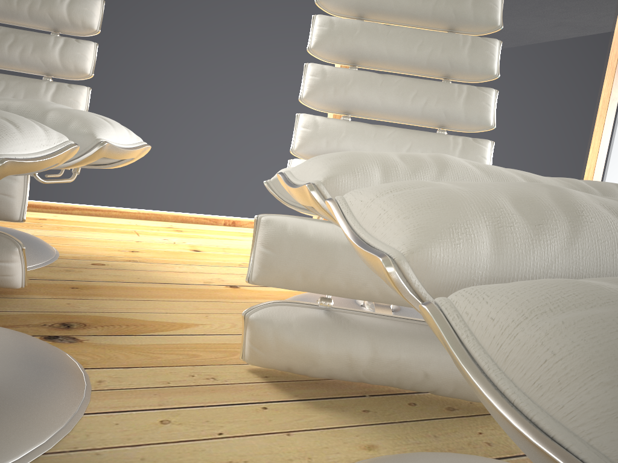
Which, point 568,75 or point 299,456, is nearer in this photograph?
point 299,456

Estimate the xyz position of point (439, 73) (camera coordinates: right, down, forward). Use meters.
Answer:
(0.38, -0.42, 1.58)

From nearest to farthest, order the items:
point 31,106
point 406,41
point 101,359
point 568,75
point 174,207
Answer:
point 31,106 → point 101,359 → point 406,41 → point 174,207 → point 568,75

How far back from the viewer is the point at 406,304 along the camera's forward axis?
91cm

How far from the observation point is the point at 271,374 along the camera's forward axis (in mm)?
1000

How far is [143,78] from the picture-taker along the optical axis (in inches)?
91.6

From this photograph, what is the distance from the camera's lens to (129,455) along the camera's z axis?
2.28ft

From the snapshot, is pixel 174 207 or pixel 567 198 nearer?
pixel 567 198

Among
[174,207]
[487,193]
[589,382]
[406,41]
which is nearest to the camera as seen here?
[589,382]

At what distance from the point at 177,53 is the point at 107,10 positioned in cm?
32

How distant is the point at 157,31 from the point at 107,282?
1.33 meters

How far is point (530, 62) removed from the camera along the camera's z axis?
3115 mm

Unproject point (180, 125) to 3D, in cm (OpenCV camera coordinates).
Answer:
(-58, -41, 242)

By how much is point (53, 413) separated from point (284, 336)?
0.37 m

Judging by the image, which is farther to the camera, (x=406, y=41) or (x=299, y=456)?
(x=406, y=41)

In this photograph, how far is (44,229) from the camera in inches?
76.0

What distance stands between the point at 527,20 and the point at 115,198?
8.01ft

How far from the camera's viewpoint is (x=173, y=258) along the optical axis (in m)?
1.78

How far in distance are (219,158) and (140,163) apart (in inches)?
14.1

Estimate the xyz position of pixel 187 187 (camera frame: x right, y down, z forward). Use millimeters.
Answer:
(-561, -128, 2481)

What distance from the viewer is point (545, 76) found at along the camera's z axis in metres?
3.17

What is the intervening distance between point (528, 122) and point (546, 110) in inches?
5.9

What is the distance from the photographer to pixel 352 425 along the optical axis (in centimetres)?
85
